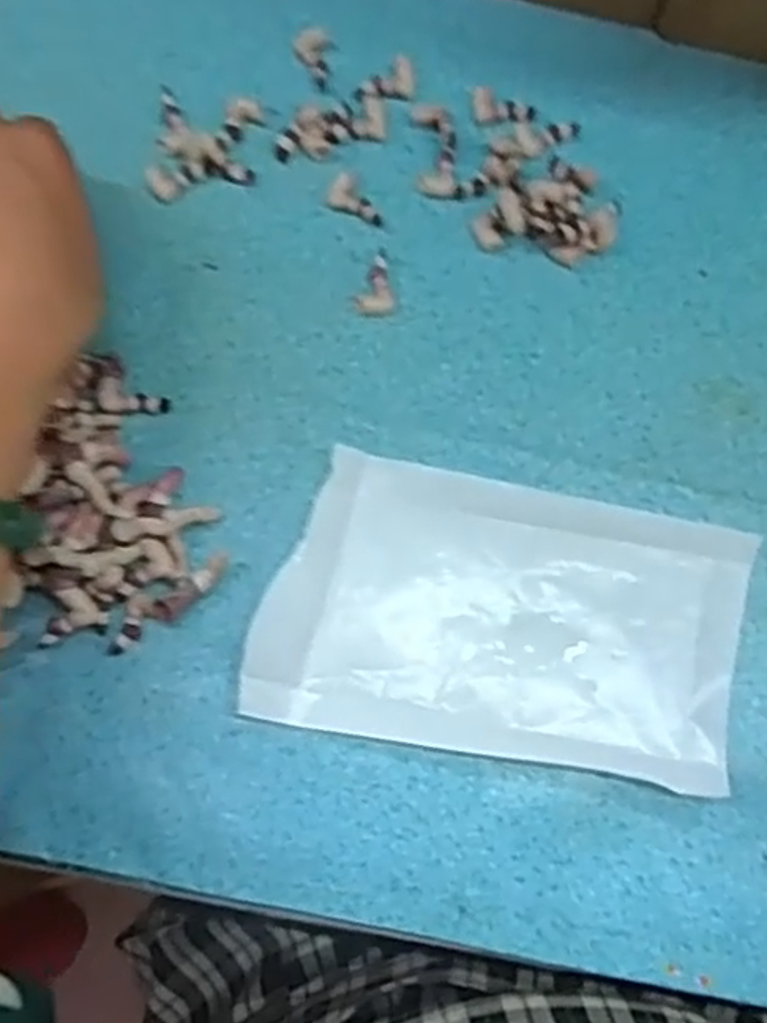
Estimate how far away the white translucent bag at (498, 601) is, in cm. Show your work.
Edge pixels: (270, 584), (736, 668)
Physical size ~ 20.2 cm
Apparent size = sqrt((736 - 270)**2 + (668 - 584)**2) = 474 px
Focal length ~ 950 px
Depth = focal length * physical size / apparent size = 950 * 20.2 / 474 = 40.5 cm
